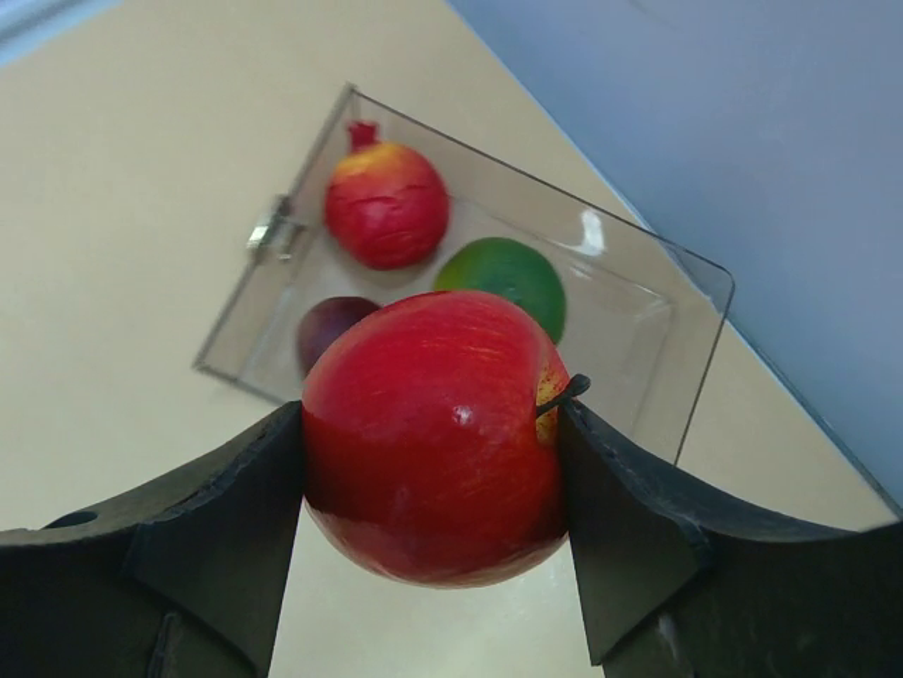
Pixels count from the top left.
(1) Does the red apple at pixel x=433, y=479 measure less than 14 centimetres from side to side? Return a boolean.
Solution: true
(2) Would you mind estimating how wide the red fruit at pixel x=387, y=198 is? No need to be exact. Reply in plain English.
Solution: About 6 centimetres, judging by the image.
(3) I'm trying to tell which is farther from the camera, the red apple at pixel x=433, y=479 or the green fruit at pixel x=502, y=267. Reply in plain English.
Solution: The green fruit, it's more distant.
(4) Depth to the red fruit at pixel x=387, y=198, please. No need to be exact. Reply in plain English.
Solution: About 27 centimetres from the camera.
